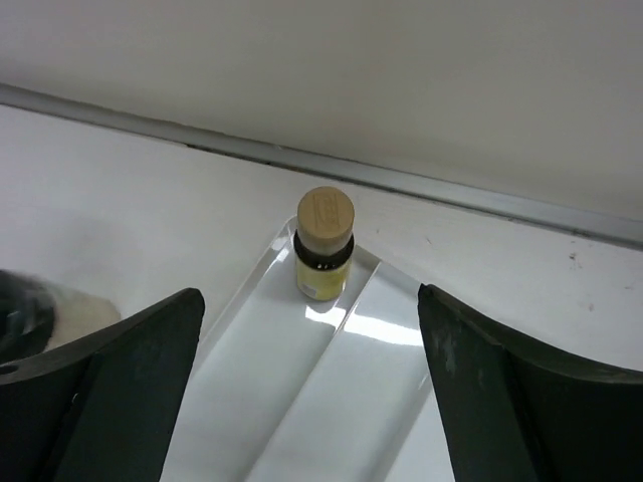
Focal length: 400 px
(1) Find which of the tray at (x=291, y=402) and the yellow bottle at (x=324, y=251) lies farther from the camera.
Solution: The tray.
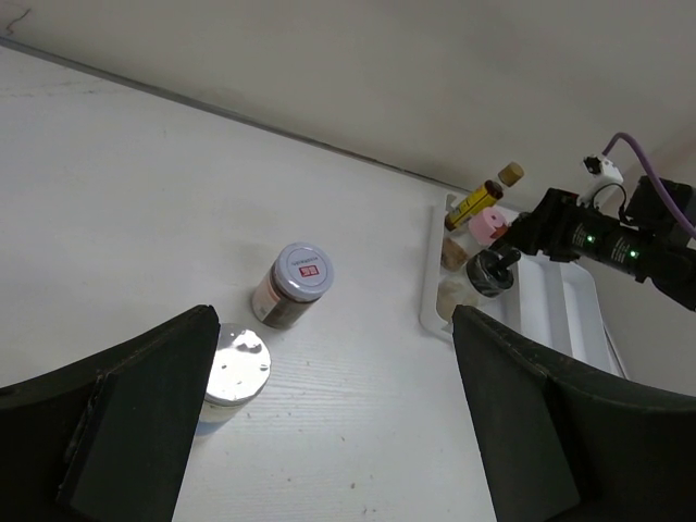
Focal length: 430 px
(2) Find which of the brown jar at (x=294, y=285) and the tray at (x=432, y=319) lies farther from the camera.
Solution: The tray.
